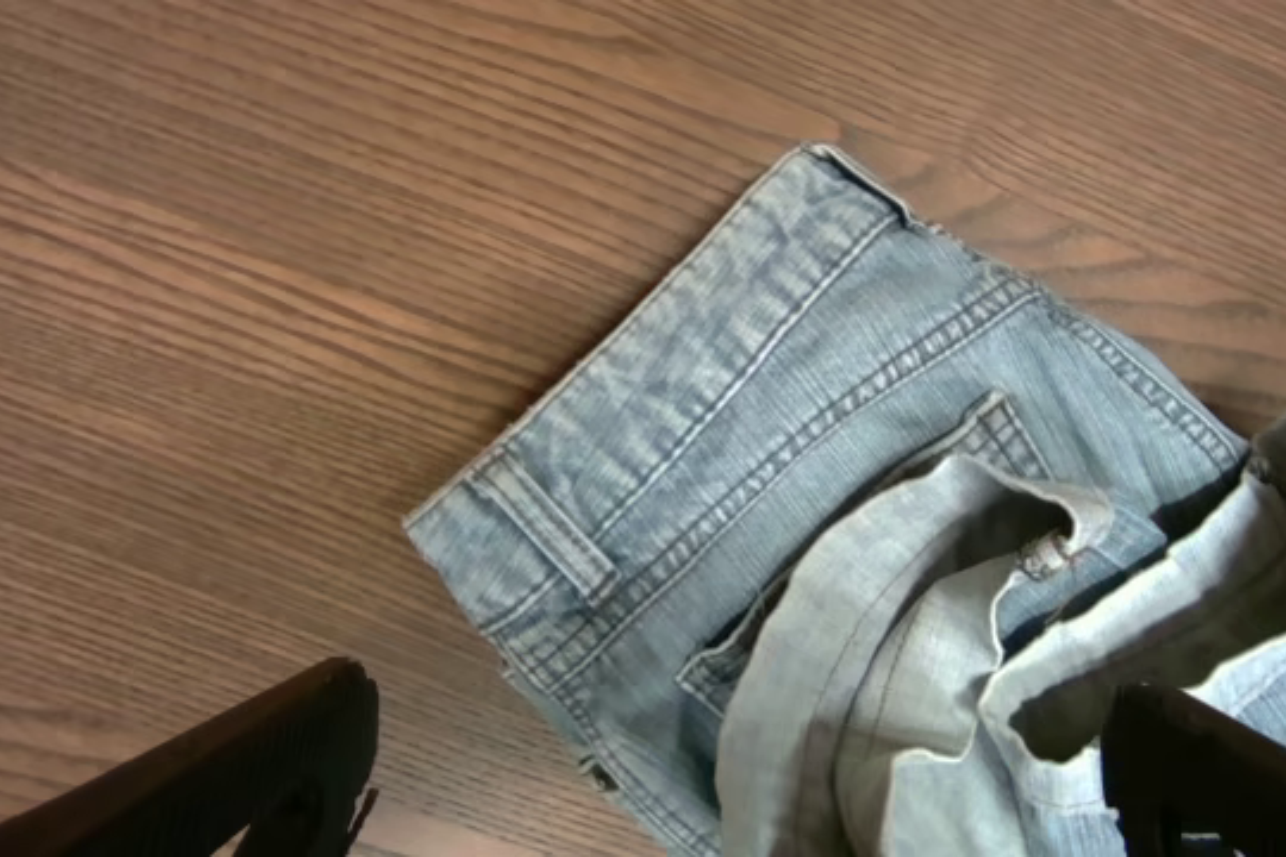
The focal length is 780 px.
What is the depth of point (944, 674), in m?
0.219
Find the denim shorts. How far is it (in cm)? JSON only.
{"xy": [841, 355], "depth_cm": 22.6}
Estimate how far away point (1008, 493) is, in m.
0.231
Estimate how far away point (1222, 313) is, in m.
0.305
